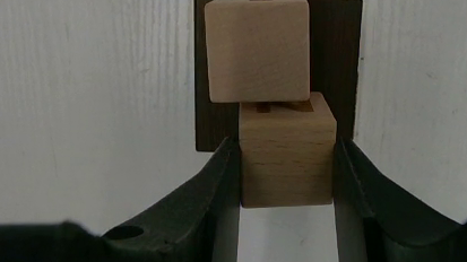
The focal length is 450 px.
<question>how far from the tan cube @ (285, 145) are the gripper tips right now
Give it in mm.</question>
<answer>15 mm</answer>
